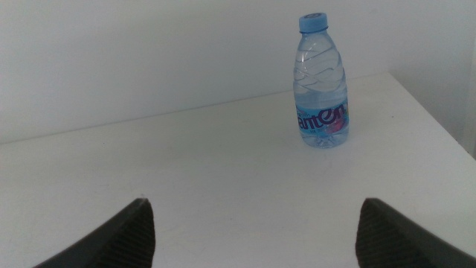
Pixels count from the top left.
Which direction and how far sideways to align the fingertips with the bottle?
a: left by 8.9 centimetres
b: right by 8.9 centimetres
b
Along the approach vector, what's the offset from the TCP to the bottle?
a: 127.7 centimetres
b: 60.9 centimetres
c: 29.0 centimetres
c
